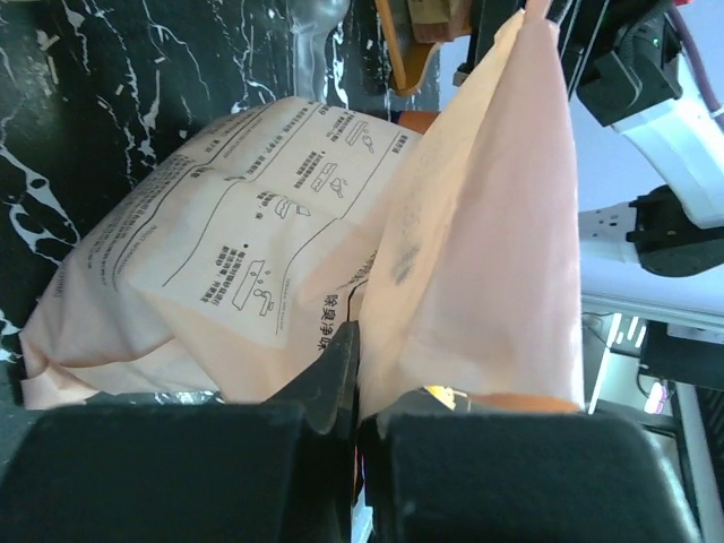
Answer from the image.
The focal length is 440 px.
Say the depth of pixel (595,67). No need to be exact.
0.32m
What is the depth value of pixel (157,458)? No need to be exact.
0.03m
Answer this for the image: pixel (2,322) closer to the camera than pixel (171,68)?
Yes
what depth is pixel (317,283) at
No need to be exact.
0.17m
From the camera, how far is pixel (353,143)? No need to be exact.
0.24m
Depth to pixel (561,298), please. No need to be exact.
0.08m
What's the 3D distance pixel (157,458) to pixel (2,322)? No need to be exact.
0.23m
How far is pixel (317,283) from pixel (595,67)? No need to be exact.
0.29m
